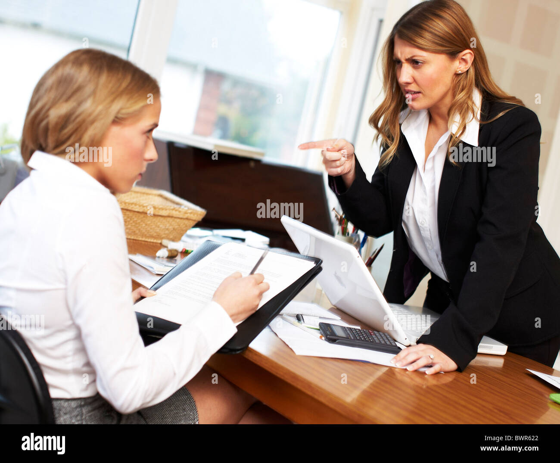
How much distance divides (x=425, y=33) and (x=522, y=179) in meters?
0.44

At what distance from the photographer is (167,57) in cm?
319

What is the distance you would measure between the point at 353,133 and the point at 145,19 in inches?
61.9

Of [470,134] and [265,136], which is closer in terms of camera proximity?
[470,134]

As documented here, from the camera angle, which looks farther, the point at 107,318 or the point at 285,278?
the point at 285,278

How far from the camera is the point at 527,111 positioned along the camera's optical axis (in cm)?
129

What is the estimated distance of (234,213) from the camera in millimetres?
2719

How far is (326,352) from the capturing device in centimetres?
105

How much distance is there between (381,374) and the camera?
1014mm

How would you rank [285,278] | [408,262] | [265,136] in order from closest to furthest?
[285,278]
[408,262]
[265,136]

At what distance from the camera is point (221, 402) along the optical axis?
112cm

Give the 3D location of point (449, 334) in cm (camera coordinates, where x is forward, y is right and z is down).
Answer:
(112, 37, 22)

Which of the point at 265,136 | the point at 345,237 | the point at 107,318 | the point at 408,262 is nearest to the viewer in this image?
the point at 107,318

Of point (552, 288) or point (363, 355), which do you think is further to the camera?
point (552, 288)

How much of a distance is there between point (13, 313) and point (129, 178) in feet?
0.94

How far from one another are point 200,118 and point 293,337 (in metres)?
2.61

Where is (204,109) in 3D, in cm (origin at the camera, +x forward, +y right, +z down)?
(347, -50, -81)

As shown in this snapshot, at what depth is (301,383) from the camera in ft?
2.97

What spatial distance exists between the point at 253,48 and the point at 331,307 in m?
2.48

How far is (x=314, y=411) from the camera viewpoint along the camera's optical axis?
95 cm

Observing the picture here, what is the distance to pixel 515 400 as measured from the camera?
3.41 feet

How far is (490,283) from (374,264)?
132cm

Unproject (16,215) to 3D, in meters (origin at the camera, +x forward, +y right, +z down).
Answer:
(0.82, -0.42, -0.02)
